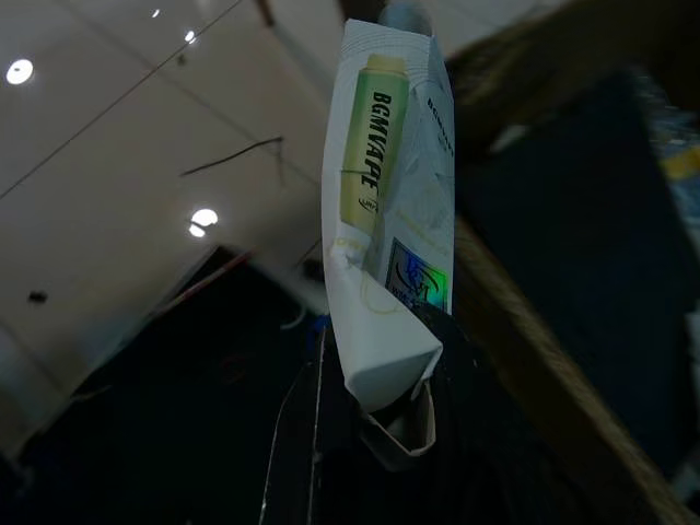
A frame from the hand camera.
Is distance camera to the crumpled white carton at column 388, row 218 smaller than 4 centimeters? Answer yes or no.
No.
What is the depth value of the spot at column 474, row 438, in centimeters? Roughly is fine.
6
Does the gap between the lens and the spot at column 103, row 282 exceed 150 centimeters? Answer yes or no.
No.
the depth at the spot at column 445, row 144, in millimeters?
123
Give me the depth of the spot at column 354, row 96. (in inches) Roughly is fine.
4
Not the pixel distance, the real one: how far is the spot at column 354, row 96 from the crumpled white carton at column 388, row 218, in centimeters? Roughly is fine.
3
